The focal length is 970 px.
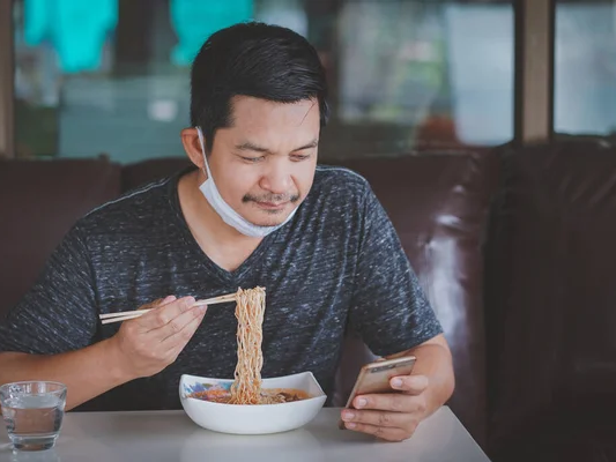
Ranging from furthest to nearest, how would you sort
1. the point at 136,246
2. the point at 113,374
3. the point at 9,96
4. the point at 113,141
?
the point at 113,141, the point at 9,96, the point at 136,246, the point at 113,374

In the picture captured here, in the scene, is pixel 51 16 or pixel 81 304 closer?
pixel 81 304

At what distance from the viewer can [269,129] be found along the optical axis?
1.85m

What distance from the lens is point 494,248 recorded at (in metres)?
2.66

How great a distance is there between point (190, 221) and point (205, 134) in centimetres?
22

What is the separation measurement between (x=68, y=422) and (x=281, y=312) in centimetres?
57

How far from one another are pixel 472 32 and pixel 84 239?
91.4 inches

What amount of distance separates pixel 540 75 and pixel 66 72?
1.88m

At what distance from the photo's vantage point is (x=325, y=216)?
85.7 inches

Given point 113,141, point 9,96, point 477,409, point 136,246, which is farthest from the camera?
point 113,141

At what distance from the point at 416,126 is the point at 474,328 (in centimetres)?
150

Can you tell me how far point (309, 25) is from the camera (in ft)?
13.0

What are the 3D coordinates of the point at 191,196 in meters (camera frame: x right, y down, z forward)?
(-0.25, -0.07, 2.12)

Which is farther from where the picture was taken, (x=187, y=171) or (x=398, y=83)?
(x=398, y=83)

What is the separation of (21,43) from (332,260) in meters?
2.17

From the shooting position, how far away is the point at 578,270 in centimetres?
244

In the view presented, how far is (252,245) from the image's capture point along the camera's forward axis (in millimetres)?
2100

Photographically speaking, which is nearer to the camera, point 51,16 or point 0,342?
point 0,342

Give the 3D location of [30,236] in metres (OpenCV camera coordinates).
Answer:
(-0.73, 0.01, 2.54)

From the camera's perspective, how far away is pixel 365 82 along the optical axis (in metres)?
3.93

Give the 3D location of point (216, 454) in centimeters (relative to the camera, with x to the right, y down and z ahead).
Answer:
(-14, 35, 151)

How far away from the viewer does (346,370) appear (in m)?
2.46

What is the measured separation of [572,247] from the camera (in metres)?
2.47
